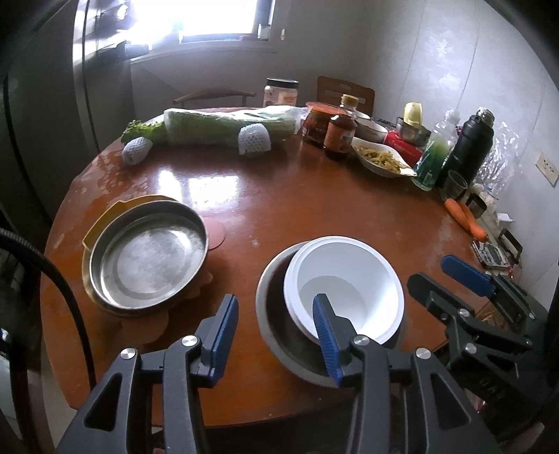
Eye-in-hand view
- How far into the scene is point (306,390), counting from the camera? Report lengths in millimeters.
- 164 mm.
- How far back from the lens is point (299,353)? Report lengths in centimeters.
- 15.0 cm.
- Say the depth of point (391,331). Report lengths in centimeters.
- 14.6 cm.
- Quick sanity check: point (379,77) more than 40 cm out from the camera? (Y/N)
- Y.
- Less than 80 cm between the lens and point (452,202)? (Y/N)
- Y.
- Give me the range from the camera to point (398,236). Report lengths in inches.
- 12.4 in.
